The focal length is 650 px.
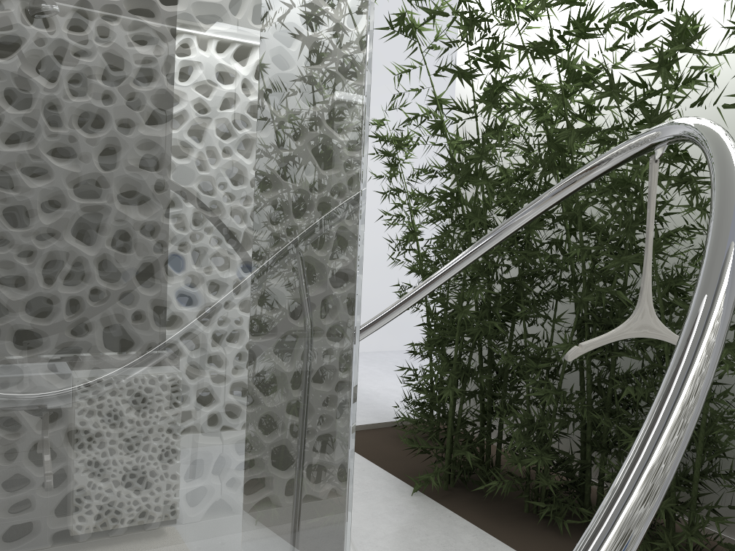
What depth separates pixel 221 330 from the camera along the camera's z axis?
1.49m

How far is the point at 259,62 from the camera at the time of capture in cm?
150

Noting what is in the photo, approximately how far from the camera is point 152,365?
1421 mm

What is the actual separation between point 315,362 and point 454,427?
3.15 metres

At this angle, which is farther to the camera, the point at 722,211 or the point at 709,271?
the point at 722,211

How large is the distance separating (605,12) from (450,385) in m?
2.87

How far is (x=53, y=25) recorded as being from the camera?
1.28 m

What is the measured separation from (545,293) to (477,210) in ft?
2.58

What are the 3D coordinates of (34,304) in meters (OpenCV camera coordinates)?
(-0.67, 0.06, 1.30)

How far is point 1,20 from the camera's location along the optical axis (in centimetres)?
124

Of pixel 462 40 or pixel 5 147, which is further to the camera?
pixel 462 40

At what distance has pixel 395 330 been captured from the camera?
32.9ft

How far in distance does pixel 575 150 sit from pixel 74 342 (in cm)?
360

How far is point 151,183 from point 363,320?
8.39 metres

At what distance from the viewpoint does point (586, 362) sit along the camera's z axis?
3944mm

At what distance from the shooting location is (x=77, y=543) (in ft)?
4.48

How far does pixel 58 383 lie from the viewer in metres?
1.33

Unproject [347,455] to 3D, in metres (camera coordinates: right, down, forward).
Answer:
(-0.05, 0.47, 1.69)

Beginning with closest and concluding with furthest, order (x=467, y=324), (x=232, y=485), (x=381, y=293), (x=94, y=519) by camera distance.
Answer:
(x=94, y=519) < (x=232, y=485) < (x=467, y=324) < (x=381, y=293)

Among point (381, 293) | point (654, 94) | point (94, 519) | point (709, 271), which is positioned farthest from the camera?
point (381, 293)

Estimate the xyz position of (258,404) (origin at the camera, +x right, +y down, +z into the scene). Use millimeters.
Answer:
(-263, 310, 1552)

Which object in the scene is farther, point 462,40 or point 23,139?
point 462,40

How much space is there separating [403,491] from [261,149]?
3266 mm
